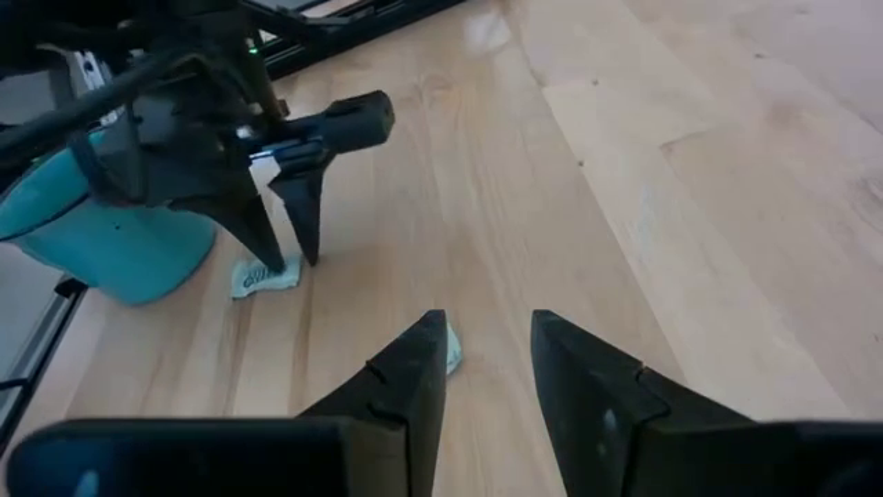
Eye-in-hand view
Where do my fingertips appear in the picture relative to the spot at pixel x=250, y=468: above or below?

The fingertips appear above the spot at pixel x=250, y=468 in the picture.

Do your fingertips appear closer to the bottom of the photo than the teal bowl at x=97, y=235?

Yes.

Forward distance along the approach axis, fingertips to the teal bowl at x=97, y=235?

Roughly 0.172 meters ahead of the tips.

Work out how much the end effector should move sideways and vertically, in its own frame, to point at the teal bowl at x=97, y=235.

Move the gripper 0.232 meters to the left and 0.034 meters down.

